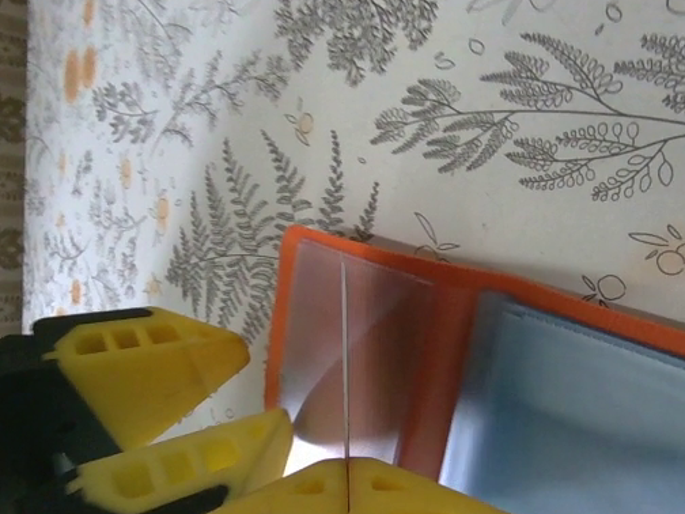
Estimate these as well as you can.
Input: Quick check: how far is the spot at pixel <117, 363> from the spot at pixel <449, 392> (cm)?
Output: 10.7 cm
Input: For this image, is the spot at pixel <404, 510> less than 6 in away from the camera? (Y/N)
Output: Y
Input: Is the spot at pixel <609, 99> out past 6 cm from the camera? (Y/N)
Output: Y
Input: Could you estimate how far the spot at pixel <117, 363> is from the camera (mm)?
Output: 172 mm
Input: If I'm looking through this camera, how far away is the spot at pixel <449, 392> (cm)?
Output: 13.9 cm
